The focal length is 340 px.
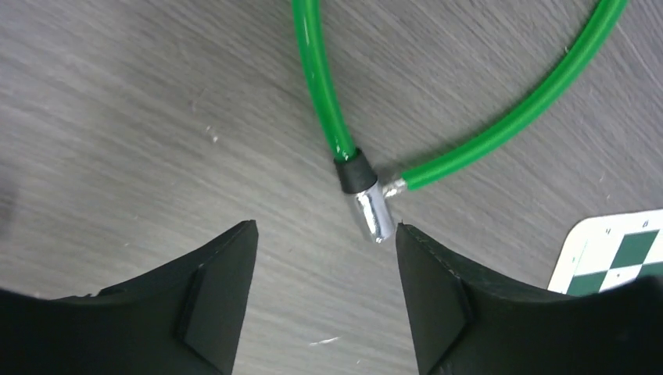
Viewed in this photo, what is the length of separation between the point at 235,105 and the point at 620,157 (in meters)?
0.267

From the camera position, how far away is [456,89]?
7.58 inches

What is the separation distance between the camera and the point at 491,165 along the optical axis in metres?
0.220

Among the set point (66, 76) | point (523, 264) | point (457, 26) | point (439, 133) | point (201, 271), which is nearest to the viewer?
point (201, 271)

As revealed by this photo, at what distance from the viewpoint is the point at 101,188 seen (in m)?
0.175

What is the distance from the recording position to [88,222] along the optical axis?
181 mm

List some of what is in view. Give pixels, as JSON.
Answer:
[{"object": "green cable lock", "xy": [324, 86]}]

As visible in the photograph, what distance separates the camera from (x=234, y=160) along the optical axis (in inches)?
7.22

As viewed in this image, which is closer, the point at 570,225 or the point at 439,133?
the point at 439,133

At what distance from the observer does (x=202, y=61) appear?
16.0cm

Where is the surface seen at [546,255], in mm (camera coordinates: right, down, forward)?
(172, 54, 269)

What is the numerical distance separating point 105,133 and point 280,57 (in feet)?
0.306

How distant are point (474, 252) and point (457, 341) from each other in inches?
7.45

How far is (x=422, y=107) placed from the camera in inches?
7.61

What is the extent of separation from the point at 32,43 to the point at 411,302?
18.9 centimetres

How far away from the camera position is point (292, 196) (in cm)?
20.0

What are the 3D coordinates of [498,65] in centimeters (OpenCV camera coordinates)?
(9.5, -7.0, 19.2)

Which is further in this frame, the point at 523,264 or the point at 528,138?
the point at 523,264
